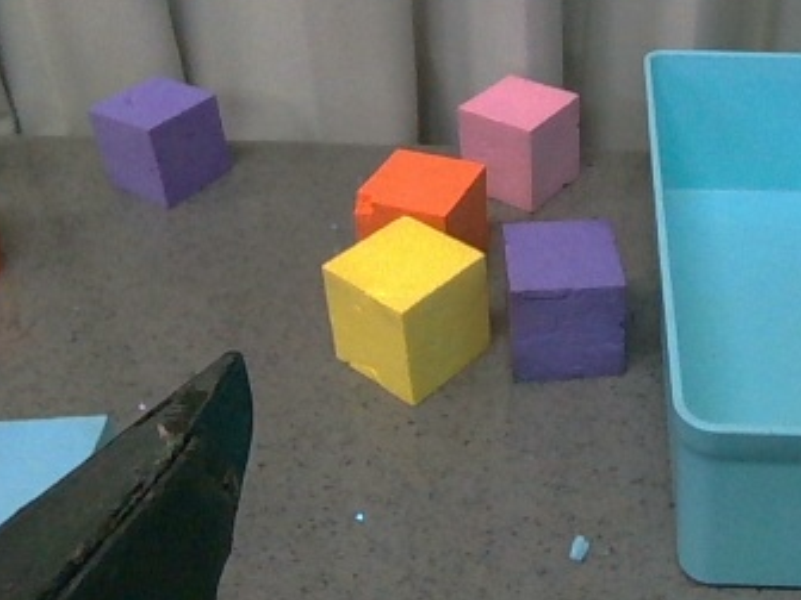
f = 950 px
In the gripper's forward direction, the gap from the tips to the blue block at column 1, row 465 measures 7.3 inches.
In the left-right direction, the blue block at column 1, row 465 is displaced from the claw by 8.8 inches left.
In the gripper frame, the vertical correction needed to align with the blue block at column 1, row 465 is 8.6 inches down.
